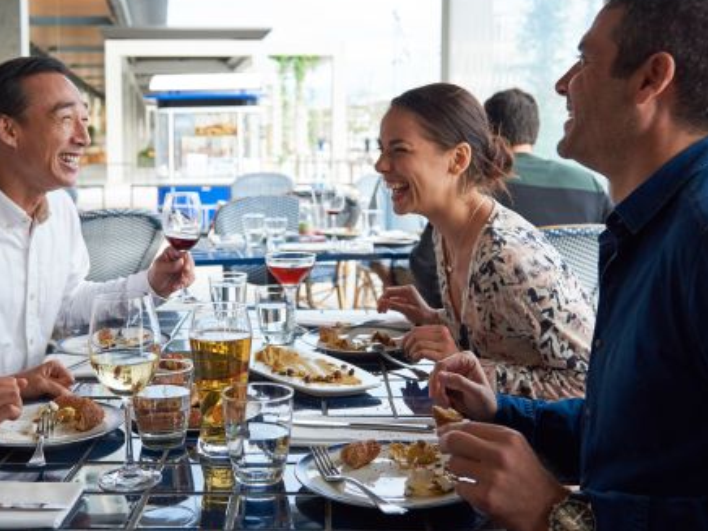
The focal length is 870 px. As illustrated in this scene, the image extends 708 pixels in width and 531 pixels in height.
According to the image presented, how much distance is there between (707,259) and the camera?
1.12 meters

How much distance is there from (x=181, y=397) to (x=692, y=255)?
789 millimetres

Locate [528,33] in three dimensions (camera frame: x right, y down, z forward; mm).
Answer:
(1164, -1559, 5928)

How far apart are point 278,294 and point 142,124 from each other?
701 inches

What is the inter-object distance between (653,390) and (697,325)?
121 mm

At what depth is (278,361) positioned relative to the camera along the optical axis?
1.98 meters

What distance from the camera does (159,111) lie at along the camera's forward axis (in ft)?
36.7

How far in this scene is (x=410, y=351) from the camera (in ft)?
6.93

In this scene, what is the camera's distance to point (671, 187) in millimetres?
1319

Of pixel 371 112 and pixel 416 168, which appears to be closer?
pixel 416 168

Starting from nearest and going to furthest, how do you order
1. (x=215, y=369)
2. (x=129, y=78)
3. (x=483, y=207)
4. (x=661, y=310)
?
(x=661, y=310) < (x=215, y=369) < (x=483, y=207) < (x=129, y=78)

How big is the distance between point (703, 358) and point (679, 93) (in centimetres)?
43

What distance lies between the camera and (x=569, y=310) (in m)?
2.22

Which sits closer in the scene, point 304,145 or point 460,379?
point 460,379

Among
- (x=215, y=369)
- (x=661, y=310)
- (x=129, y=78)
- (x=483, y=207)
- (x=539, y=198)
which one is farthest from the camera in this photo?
(x=129, y=78)

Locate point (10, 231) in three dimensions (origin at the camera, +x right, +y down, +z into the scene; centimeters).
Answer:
(-101, -10, 250)

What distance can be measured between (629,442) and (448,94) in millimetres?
1603

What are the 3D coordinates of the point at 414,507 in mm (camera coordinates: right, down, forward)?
(79, 322, 1197)

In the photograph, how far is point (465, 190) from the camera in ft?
8.70

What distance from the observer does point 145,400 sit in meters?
1.40

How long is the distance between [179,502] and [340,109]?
13.0 meters

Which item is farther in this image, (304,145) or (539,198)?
(304,145)

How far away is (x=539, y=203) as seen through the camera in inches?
167
